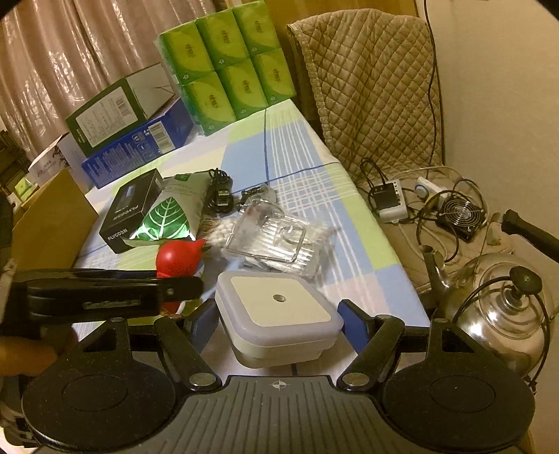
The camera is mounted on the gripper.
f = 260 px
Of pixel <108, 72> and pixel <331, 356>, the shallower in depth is pixel <331, 356>.
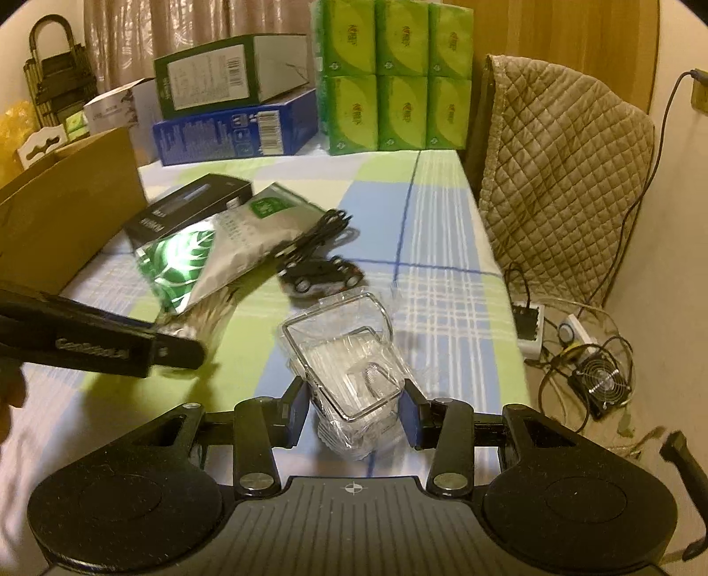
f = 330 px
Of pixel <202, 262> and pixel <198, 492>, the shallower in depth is pixel <198, 492>.
